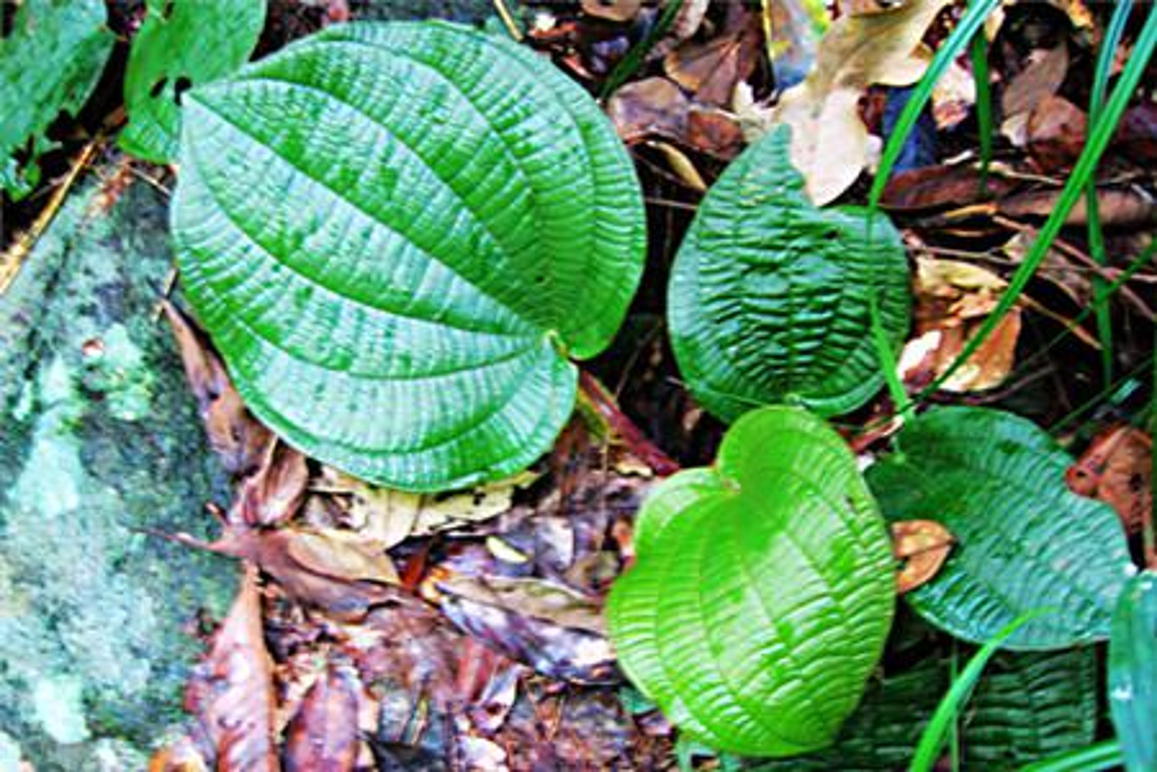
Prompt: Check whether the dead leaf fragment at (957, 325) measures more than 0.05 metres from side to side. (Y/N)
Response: N

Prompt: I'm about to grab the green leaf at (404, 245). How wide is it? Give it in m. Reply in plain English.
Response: Measured across, the green leaf at (404, 245) comes to 0.130 metres.

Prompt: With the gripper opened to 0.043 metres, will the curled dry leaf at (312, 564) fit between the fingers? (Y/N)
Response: Y

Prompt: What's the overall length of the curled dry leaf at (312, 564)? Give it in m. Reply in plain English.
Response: A ruler laid along the curled dry leaf at (312, 564) would read about 0.071 metres.

